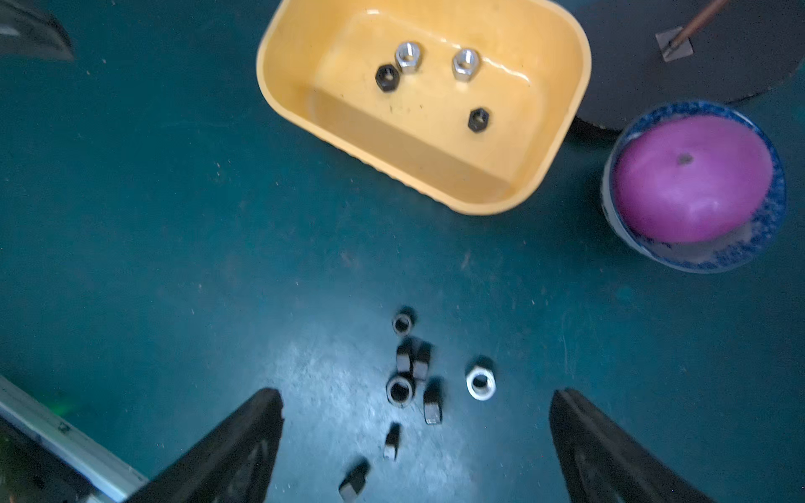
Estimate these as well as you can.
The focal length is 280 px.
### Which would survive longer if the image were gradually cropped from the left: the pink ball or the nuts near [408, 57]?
the pink ball

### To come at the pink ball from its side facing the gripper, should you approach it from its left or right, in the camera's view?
left

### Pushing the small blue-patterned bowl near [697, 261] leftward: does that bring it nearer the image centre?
yes

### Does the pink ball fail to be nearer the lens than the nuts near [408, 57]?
no

